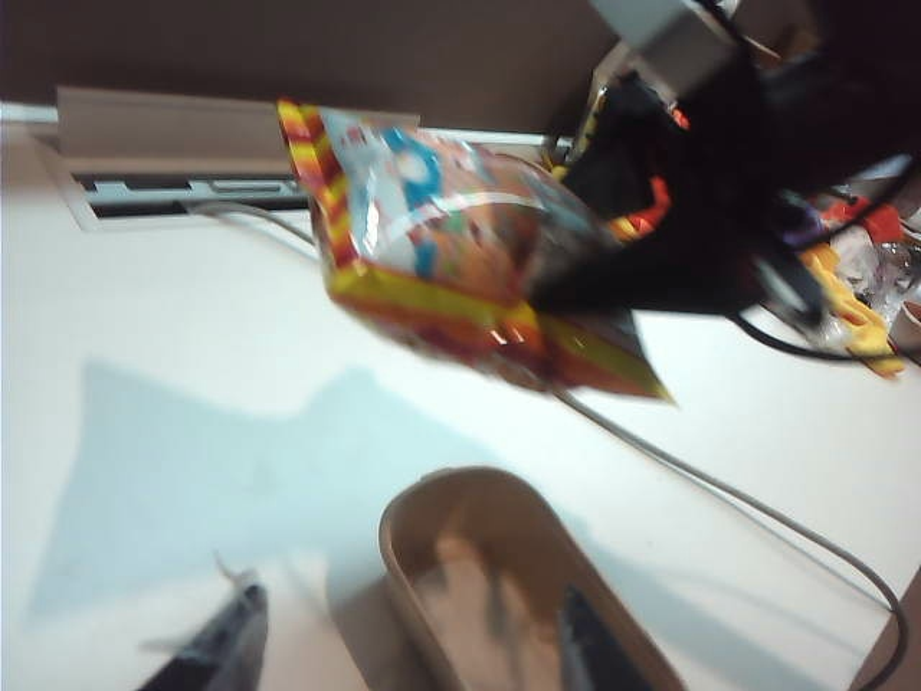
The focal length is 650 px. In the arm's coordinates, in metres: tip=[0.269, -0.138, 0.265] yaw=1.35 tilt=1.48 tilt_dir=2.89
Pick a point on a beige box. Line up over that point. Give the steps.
Beige box: pixel (396, 554)
Where the gripper would land: below the picture
Offset right in the picture ≈ 0.029 m
Offset up in the picture ≈ 0.166 m
Picture right, in the arm's axes = (cos(yaw), sin(yaw)) = (cos(1.35), sin(1.35)) = (0.219, 0.976)
Picture up, in the arm's axes = (-sin(yaw), cos(yaw)) = (-0.976, 0.219)
Move = offset right × picture right + offset up × picture up = 0.029 × (0.219, 0.976) + 0.166 × (-0.976, 0.219) = (-0.156, 0.065) m
Goal = tip + move = (0.269, -0.138) + (-0.156, 0.065) = (0.113, -0.073) m
Length of the move = √((-0.156)² + 0.065²) = 0.169 m
Lined up before moving (within 0.02 m)? 0.169 ≥ 0.02, so no
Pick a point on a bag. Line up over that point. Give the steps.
Bag: pixel (432, 231)
Where the gripper would land: below the picture
Offset right in the picture ≈ -0.004 m
Offset up in the picture ≈ 0.145 m
Picture right, in the arm's axes = (cos(yaw), sin(yaw)) = (cos(1.35), sin(1.35)) = (0.219, 0.976)
Picture up, in the arm's axes = (-sin(yaw), cos(yaw)) = (-0.976, 0.219)
Move = offset right × picture right + offset up × picture up = -0.004 × (0.219, 0.976) + 0.145 × (-0.976, 0.219) = (-0.142, 0.028) m
Goal = tip + move = (0.269, -0.138) + (-0.142, 0.028) = (0.127, -0.110) m
Length of the move = √((-0.142)² + 0.028²) = 0.145 m
Lined up before moving (within 0.02 m)? 0.145 ≥ 0.02, so no
